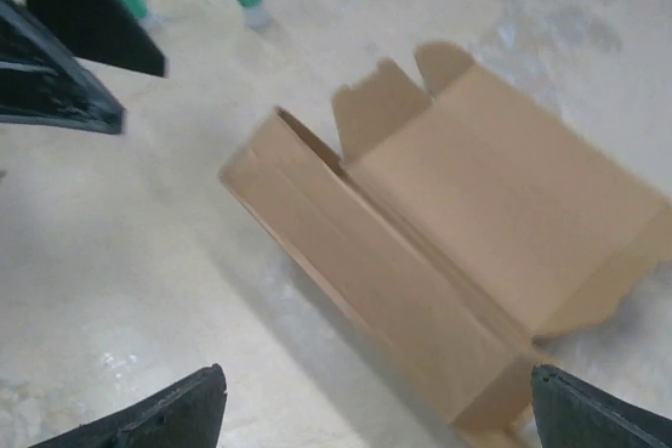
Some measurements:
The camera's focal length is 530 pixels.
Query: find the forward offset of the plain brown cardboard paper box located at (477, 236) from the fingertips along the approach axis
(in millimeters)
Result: 180
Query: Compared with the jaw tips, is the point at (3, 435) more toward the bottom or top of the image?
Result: bottom
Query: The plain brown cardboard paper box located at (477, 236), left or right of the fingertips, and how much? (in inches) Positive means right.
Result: 2.5
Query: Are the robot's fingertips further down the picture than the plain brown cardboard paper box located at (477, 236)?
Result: yes
